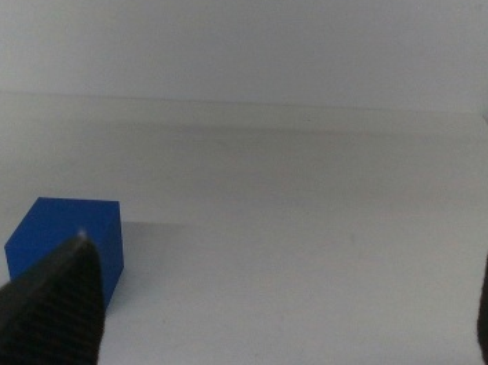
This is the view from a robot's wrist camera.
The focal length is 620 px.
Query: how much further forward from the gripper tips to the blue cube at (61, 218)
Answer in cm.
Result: About 22.7 centimetres.
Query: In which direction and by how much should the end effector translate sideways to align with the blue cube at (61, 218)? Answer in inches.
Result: My estimate is 4.9 inches left.
